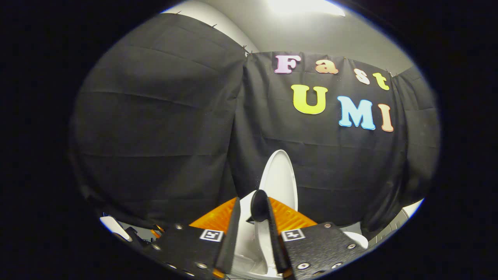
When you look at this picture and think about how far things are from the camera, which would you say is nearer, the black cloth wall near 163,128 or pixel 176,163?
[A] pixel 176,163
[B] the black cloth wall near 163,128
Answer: [B] the black cloth wall near 163,128
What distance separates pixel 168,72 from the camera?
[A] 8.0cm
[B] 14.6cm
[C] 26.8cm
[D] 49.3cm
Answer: [D] 49.3cm
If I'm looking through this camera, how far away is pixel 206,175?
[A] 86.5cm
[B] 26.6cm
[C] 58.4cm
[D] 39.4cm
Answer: [A] 86.5cm
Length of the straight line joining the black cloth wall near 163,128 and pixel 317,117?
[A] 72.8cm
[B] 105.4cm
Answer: [B] 105.4cm
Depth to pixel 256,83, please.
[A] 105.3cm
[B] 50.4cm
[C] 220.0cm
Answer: [A] 105.3cm
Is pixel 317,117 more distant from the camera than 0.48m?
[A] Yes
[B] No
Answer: [A] Yes
